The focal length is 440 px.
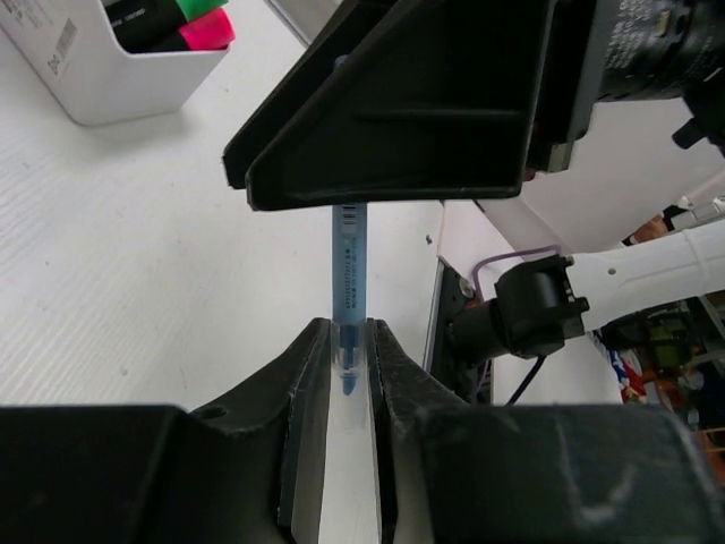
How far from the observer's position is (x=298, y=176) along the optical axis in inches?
4.68

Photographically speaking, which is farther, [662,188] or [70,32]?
[662,188]

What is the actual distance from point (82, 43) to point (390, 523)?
295 mm

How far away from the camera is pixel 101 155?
286mm

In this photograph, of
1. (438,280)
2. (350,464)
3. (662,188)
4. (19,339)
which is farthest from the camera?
(662,188)

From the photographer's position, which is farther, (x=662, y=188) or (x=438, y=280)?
(x=662, y=188)

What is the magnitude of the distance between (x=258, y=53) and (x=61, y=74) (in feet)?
0.779

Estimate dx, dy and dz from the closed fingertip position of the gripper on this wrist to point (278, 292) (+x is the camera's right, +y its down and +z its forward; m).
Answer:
(-0.064, -0.005, 0.203)

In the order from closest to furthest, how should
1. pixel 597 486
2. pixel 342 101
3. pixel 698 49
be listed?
pixel 597 486 → pixel 342 101 → pixel 698 49

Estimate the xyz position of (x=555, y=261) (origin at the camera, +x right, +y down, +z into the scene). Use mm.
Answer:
(182, -17, 423)

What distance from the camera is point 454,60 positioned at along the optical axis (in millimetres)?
121

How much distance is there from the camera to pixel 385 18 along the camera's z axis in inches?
4.53

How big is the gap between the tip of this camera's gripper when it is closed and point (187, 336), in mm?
172

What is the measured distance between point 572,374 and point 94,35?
801 millimetres

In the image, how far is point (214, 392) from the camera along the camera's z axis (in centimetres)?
28.1

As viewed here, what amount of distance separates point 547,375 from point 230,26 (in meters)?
0.634

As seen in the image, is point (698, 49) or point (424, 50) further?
point (698, 49)

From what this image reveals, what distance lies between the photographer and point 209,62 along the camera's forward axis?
0.304 meters

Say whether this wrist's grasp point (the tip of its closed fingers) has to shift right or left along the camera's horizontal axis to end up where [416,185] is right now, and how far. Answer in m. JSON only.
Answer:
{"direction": "right", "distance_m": 0.020}

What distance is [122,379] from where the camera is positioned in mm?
244

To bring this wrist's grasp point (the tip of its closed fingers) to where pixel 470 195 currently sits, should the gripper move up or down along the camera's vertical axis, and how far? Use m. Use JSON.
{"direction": "up", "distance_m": 0.041}

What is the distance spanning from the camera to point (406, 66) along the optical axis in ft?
0.388

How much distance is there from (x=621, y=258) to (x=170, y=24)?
0.401 m

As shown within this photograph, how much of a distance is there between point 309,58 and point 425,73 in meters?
0.034

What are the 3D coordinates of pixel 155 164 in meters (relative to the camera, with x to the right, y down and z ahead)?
(-0.150, -0.081, 0.314)

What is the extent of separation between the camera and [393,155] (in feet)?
0.408

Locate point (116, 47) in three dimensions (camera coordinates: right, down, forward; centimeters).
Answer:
(-13.5, -12.5, 23.7)
